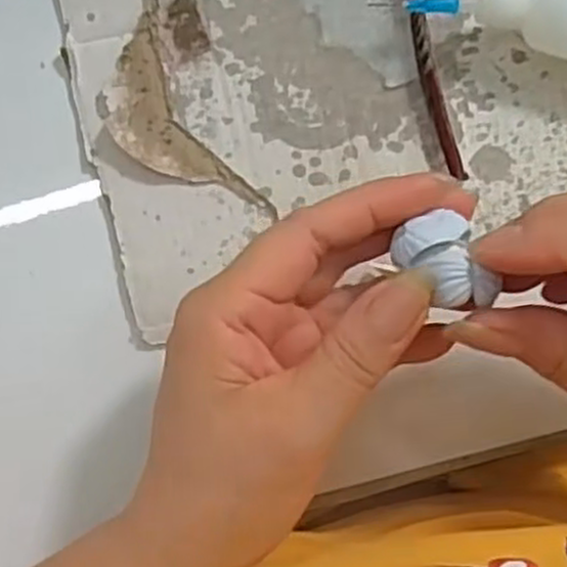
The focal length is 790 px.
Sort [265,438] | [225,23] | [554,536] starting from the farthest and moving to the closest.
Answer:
1. [225,23]
2. [554,536]
3. [265,438]

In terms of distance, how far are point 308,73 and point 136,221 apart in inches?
3.32

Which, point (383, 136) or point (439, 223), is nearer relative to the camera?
point (439, 223)

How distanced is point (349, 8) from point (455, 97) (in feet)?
0.168

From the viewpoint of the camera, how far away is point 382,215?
0.231 meters

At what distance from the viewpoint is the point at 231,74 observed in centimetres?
29.1

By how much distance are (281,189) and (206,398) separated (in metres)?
0.100

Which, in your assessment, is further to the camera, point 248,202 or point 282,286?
point 248,202

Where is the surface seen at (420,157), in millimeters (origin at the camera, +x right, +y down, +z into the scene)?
(50, -46, 291)

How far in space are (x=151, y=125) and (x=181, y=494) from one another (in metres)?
0.138

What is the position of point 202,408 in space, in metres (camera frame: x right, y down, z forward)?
(-0.023, 0.035, 0.221)

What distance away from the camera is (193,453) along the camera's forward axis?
0.222 m

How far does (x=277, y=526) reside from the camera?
0.222 meters

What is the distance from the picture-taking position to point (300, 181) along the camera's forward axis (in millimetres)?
292

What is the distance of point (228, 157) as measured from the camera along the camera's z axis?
29.1cm

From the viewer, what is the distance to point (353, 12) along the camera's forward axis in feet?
0.952

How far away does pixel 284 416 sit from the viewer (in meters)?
0.213

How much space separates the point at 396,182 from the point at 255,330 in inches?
2.35

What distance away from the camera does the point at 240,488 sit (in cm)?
21.1

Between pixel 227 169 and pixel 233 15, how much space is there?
5.7cm

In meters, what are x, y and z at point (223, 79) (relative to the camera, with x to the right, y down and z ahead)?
(-0.022, -0.076, 0.290)

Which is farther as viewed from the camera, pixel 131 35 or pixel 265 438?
pixel 131 35

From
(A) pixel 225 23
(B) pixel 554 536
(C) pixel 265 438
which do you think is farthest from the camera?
(A) pixel 225 23
